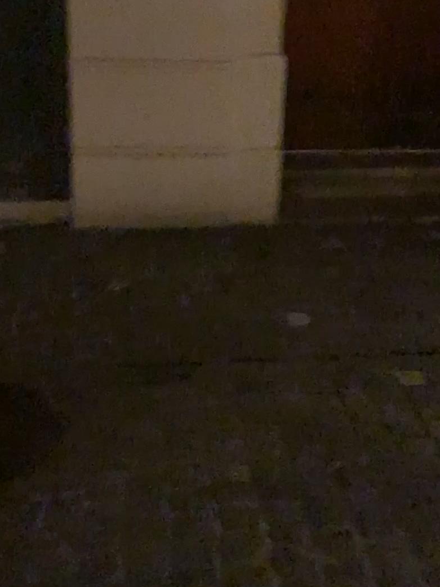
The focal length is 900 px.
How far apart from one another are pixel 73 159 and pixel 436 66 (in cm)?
197

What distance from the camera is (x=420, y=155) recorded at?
4.69 meters

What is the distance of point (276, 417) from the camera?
2637 mm

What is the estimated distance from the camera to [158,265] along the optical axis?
3.65 meters

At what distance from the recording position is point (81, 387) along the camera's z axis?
2.78m

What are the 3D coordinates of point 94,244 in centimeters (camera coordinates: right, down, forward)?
(-53, -21, 381)

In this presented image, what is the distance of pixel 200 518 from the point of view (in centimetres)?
216

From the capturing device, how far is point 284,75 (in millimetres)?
4429

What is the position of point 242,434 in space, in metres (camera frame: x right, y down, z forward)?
(0.06, 0.39, 2.55)

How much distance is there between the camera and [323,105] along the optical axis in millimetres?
4521

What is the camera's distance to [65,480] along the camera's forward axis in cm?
232

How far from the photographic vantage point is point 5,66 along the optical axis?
12.9ft

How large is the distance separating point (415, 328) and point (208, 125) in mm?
1317

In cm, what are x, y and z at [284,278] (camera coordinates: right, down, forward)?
(26, -6, 359)
